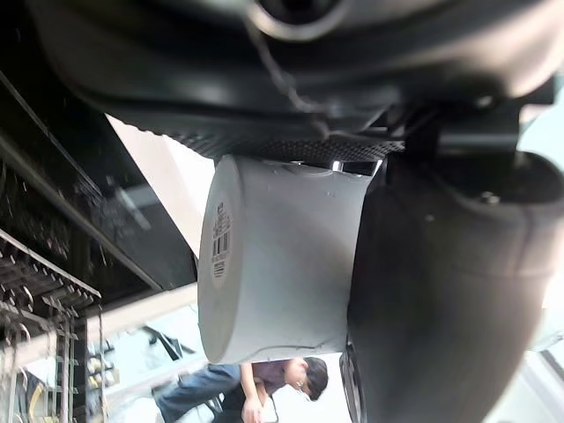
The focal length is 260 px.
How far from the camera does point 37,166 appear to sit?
0.299 meters

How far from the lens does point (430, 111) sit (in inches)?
1.92

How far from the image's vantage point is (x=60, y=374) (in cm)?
47.1

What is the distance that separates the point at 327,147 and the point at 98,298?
0.662m

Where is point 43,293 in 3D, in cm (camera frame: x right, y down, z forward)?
(-45.1, 12.3, 47.0)

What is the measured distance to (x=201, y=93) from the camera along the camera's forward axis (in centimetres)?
4.8

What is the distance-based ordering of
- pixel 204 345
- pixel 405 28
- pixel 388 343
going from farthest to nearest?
1. pixel 204 345
2. pixel 388 343
3. pixel 405 28

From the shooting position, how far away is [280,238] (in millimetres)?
69

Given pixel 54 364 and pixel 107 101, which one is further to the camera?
pixel 54 364

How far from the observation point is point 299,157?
83 mm

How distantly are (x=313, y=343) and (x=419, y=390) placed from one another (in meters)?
0.027

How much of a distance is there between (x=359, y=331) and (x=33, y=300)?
25.01 inches

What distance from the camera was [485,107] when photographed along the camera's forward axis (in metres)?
0.046

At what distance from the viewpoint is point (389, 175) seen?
0.057 metres

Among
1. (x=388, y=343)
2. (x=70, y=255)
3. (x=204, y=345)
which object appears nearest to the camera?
(x=388, y=343)

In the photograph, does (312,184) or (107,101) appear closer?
(107,101)

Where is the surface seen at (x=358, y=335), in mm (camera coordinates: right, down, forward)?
(17, 29, 69)

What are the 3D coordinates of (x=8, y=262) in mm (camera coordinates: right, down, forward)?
(-434, 55, 392)

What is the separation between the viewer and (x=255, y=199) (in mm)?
70

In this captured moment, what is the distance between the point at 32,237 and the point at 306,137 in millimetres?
501

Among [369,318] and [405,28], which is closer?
[405,28]

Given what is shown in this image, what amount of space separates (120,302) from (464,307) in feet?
2.359
